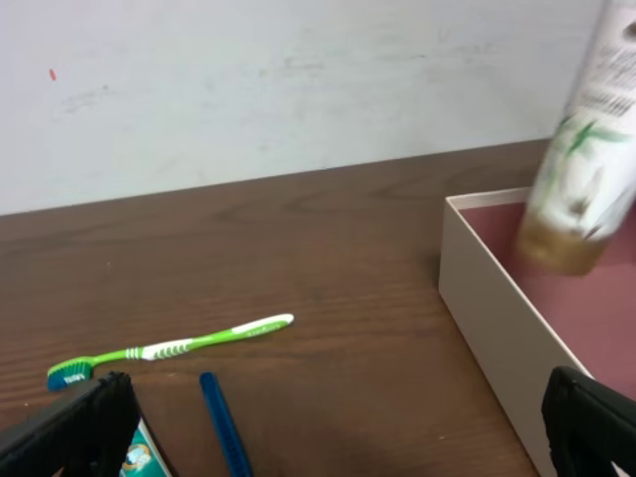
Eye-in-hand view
Query: hey which is further back, the surface at x=58, y=323 or the surface at x=84, y=131
Result: surface at x=84, y=131
Query: how much deeper in the frame is the surface at x=490, y=233 than the surface at x=588, y=81
I need it in m. Just the number.
Result: 0.138
Query: I'm wondering how far the surface at x=490, y=233 is from the surface at x=184, y=408. I need it in m. Just the number.
Result: 0.263
